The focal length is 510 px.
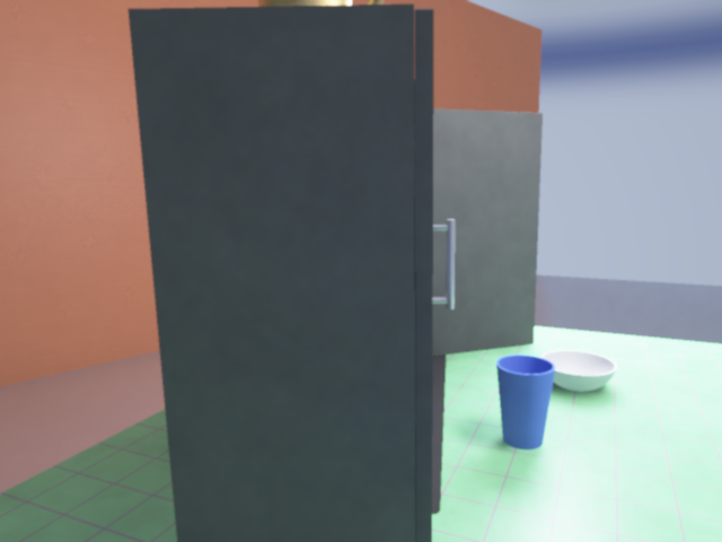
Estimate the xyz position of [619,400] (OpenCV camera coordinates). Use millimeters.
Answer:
(394, 197, 748)

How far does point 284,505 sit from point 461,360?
0.558m

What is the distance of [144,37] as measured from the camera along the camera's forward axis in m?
0.390

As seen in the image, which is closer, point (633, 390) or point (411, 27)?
point (411, 27)

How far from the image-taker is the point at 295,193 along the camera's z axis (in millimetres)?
398

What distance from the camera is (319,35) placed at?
37.6 cm

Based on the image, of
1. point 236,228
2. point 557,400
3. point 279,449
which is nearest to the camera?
point 236,228

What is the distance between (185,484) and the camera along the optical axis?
1.480 ft

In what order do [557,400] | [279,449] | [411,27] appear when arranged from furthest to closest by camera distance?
[557,400] > [279,449] > [411,27]

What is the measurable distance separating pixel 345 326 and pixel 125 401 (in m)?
2.248

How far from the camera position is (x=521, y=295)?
3.245 feet

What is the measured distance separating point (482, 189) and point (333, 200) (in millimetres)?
598

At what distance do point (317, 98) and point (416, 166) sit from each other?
0.089m

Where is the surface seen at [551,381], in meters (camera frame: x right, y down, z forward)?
(0.232, 0.134, 0.606)

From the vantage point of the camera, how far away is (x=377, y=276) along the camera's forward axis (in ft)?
1.320

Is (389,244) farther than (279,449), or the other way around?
(279,449)

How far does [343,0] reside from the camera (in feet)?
1.467

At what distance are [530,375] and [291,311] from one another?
0.326m

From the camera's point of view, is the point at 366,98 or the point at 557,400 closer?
the point at 366,98

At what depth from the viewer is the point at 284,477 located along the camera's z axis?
0.441 meters

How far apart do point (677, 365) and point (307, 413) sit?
764 mm

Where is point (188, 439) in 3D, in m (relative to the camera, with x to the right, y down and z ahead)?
(-0.144, 0.142, 0.443)

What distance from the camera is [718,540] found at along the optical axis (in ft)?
1.474
